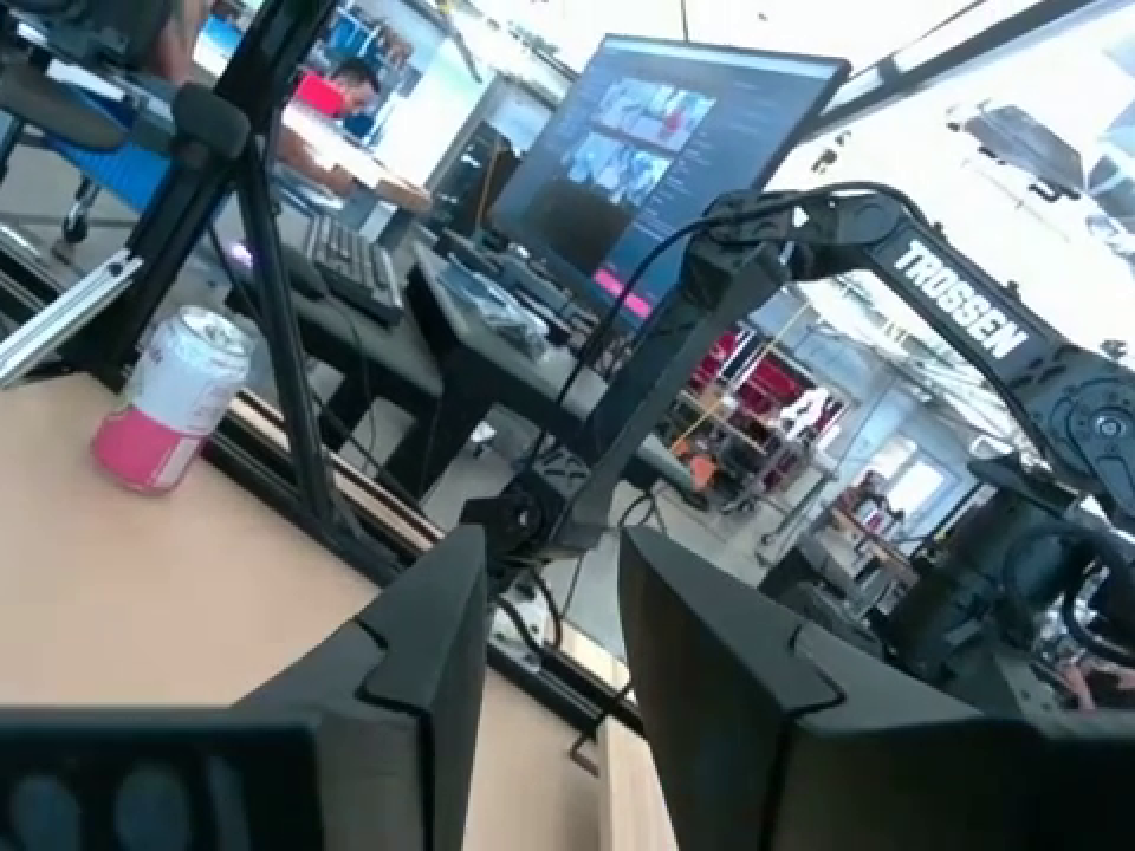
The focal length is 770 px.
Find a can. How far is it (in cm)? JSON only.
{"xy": [185, 379], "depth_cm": 49.4}
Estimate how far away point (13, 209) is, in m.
2.76
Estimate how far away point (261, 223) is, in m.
0.57
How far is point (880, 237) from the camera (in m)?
0.50
